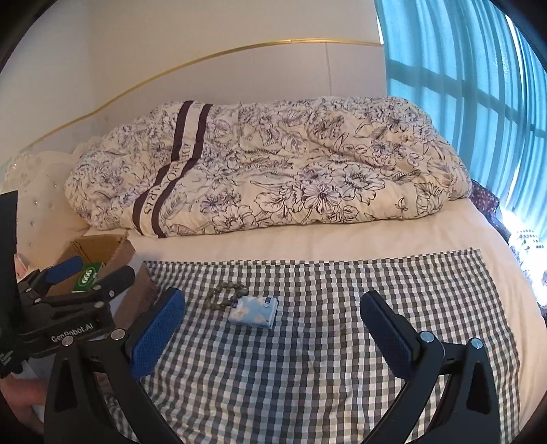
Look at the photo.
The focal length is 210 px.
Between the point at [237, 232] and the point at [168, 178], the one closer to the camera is the point at [237, 232].
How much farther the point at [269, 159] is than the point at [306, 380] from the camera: 428 millimeters.
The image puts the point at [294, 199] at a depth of 472 millimeters.
